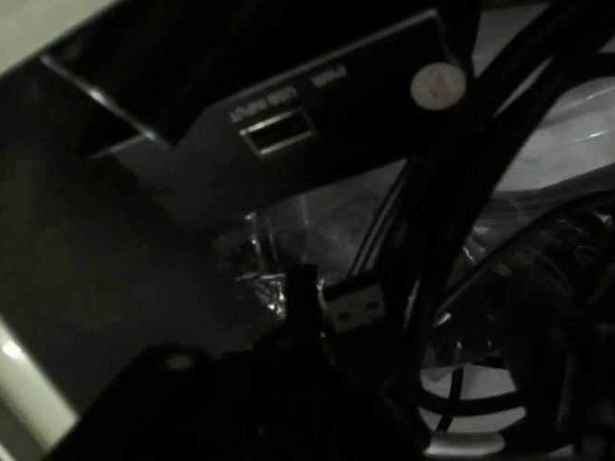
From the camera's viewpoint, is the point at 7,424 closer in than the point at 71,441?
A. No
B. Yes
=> A
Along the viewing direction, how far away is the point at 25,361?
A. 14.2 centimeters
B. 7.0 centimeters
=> A
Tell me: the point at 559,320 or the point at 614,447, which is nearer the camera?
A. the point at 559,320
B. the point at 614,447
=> B
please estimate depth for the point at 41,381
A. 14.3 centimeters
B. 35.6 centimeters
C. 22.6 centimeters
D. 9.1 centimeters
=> A
